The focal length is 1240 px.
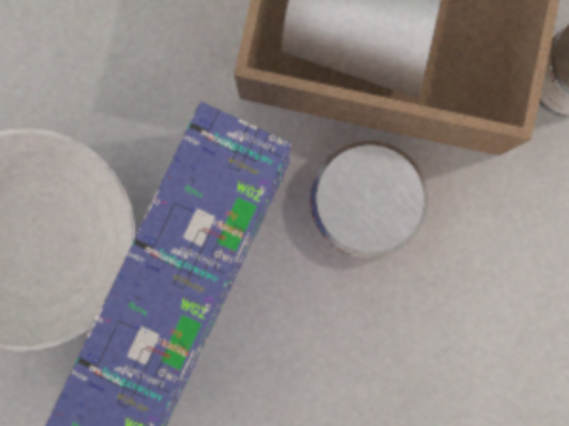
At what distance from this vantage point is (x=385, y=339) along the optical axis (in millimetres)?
923

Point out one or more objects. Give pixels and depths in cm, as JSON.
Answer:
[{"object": "bowl", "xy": [21, 238], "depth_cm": 92.1}, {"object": "cup", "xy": [364, 27], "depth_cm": 83.2}]

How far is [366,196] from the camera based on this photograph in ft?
2.927

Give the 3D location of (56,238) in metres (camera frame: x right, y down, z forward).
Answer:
(-0.169, 0.019, 0.921)

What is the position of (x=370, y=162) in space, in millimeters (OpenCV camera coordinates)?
(62, -37, 893)

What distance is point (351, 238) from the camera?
0.891m

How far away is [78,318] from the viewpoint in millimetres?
891

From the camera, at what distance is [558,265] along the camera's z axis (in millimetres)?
926

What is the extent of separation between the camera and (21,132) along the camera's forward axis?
87.9 centimetres

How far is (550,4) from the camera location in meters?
0.813

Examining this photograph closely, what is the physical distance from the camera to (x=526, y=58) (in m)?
0.858
